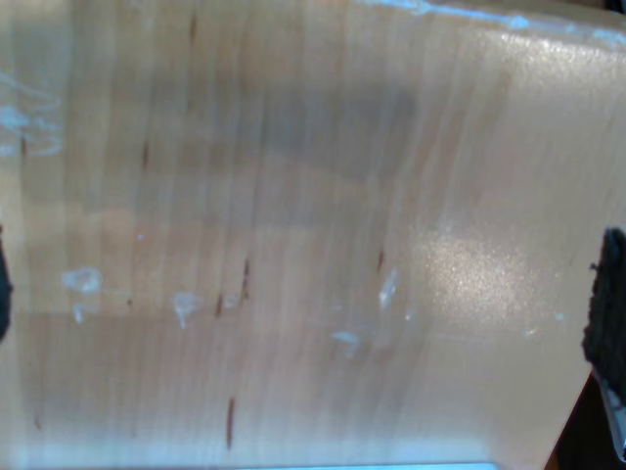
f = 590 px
Query: Report the depth value at the spot at column 340, row 433. (in inches) Answer in JSON.
Result: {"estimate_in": 6.0}
Query: Could you estimate how far the spot at column 510, row 394 is from the camera? (in inches) Answer in JSON.
Result: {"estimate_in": 6.1}
Query: Work out how far the spot at column 29, row 369 is from the spot at column 11, row 162. (in inches) Answer in JSON.
Result: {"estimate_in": 1.9}
Query: Find out if the spot at column 427, row 83 is farther than 10 in from the camera
Answer in JSON.
Result: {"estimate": false}
Query: distance from camera to the spot at column 326, row 73? (in inches) Answer in JSON.
Result: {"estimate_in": 4.3}
